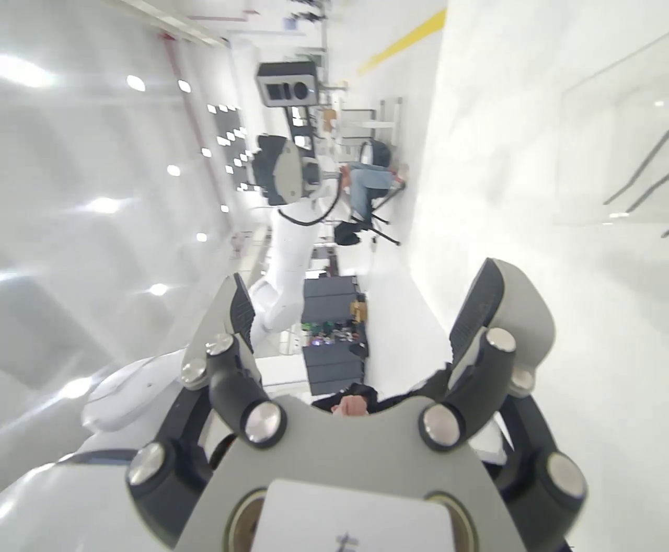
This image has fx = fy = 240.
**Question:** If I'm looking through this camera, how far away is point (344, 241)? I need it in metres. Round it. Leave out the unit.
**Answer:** 2.78

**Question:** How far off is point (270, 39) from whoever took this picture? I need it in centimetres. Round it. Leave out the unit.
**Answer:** 542

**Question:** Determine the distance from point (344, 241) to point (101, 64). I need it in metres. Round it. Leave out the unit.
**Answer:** 5.30

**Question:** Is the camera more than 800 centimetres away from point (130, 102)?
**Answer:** No

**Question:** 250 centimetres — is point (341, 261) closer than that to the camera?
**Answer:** No

